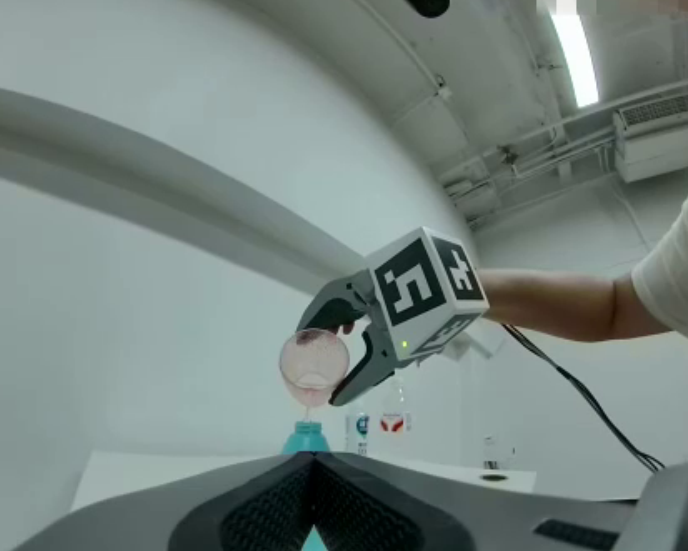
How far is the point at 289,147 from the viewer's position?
3.109ft

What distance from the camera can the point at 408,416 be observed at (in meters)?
0.498

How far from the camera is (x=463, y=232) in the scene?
9.089 feet

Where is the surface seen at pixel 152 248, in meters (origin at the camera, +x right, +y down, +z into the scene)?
(-0.517, -0.096, 0.588)

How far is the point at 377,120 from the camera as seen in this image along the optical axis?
6.207ft

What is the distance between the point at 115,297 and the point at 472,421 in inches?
94.83

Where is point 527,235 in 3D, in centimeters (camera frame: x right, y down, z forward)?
(213.7, -54.6, 272.1)

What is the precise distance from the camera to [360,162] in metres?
1.367

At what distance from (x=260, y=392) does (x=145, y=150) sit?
773 mm

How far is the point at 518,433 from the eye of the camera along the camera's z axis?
180.7 cm

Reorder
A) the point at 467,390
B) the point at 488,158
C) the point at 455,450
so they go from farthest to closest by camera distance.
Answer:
the point at 488,158 > the point at 467,390 > the point at 455,450

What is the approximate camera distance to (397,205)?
1.510m

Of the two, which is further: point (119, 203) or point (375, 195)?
point (375, 195)

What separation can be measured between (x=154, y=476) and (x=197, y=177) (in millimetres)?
753

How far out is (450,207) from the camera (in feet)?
8.720

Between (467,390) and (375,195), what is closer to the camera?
(375,195)

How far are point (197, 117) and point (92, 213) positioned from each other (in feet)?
1.381
